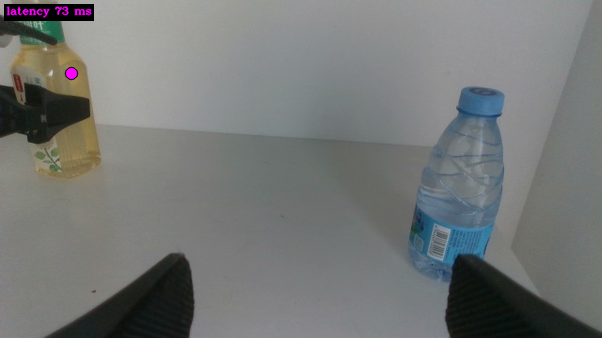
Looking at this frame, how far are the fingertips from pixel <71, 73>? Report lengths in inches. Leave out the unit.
17.4
